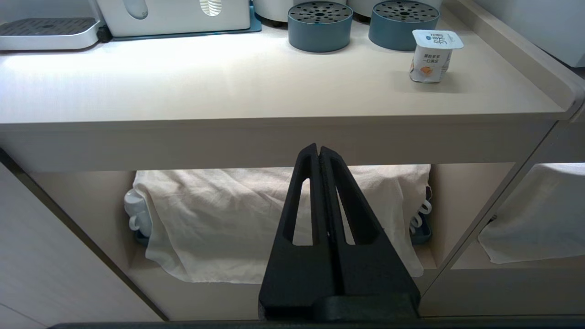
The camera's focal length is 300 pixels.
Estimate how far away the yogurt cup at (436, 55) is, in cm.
42.1
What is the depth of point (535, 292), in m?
0.891
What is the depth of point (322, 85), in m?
0.457
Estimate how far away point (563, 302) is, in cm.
94.9
